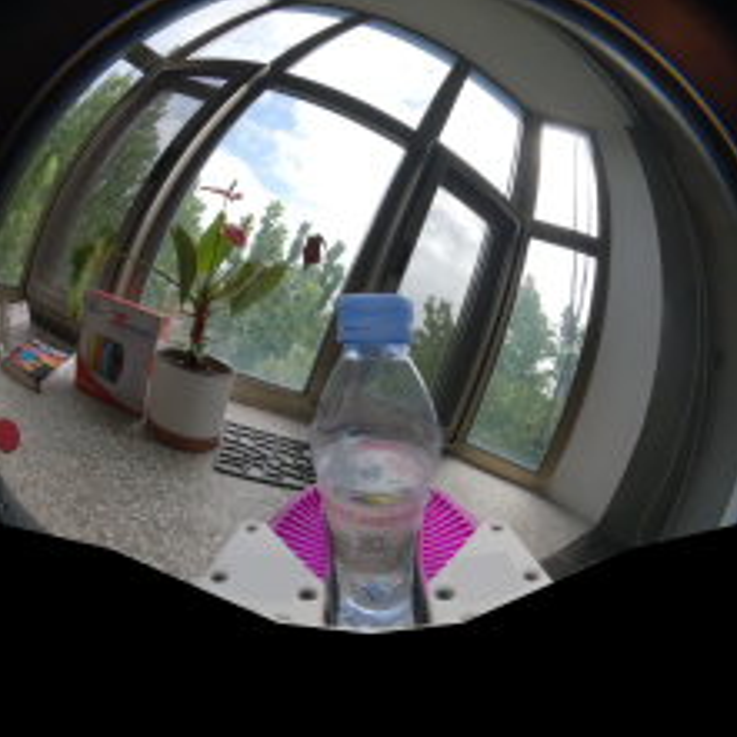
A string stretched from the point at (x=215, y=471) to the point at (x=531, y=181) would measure 1.80 metres.
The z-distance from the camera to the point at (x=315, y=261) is 0.53 metres.
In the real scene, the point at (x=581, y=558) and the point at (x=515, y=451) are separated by 0.68 metres, point to point.
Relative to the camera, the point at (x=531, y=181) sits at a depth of 1.14 metres.
